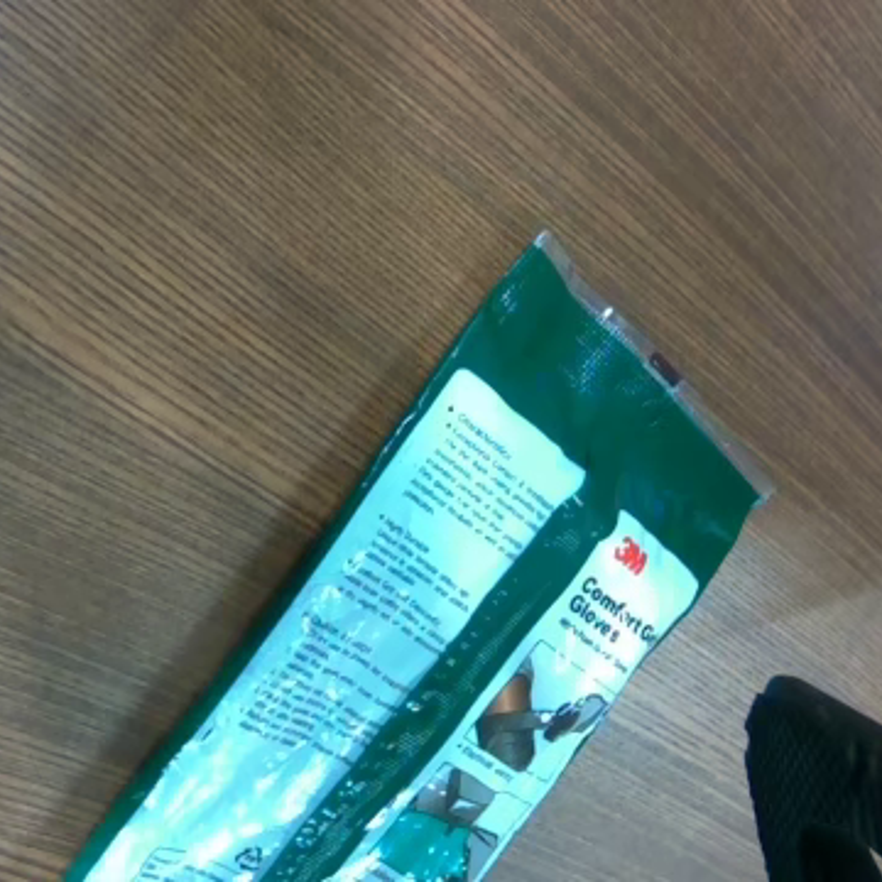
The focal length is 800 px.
Q: To grab the package at (518, 554), do I steer left or right? Tell me briefly.
A: The package at (518, 554)? right.
Q: Tool tip moves 0.3 m along its heading. Still short of the package at (518, 554) afterwards? True or false?
A: False.
